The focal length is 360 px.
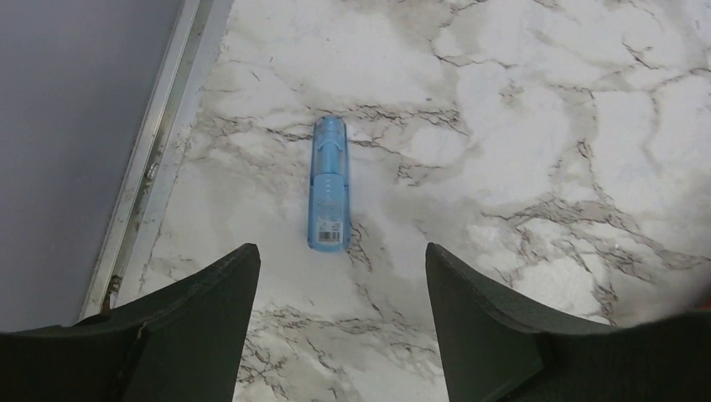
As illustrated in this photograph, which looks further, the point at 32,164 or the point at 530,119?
the point at 530,119

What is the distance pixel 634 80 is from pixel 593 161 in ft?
0.197

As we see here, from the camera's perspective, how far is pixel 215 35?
9.41 inches

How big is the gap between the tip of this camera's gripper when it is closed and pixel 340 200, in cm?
8.2

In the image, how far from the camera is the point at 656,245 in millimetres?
242

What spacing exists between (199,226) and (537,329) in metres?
0.223

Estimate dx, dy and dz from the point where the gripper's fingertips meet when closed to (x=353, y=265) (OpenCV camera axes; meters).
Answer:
(0.003, 0.021, 0.091)

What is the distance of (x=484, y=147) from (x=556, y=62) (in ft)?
0.244

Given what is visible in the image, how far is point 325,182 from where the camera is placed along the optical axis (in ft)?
0.744

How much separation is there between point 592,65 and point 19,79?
32.7 centimetres

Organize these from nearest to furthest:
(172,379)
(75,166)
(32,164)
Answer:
(172,379), (32,164), (75,166)

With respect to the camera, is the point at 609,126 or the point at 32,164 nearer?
the point at 32,164

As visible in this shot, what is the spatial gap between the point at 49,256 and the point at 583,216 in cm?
34.6

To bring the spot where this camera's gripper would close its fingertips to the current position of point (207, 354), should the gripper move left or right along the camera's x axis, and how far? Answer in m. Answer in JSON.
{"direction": "left", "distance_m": 0.034}

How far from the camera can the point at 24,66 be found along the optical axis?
0.176 metres

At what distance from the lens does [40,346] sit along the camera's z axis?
46mm

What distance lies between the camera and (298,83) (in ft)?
0.775

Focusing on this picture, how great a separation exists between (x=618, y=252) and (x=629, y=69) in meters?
0.123

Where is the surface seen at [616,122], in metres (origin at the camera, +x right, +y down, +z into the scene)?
(0.171, -0.055, 0.239)

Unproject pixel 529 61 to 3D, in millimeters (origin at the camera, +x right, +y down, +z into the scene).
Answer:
(112, -95, 238)

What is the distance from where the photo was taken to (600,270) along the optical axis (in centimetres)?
24.2

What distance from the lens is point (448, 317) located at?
113 millimetres

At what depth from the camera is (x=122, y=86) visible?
0.236 meters

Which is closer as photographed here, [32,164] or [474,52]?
[32,164]

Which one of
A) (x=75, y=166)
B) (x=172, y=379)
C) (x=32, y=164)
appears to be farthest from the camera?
(x=75, y=166)

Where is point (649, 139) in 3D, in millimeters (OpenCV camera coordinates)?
(194, -44, 240)

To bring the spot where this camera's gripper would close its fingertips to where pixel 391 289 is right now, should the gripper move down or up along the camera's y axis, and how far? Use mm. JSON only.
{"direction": "down", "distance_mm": 37}
